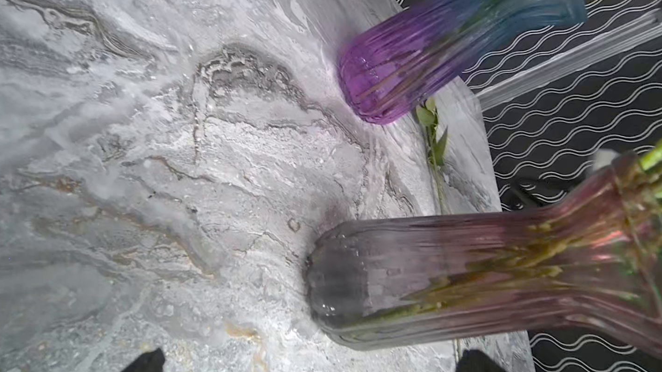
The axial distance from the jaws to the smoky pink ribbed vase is 54 millimetres.
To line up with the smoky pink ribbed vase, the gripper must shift right.
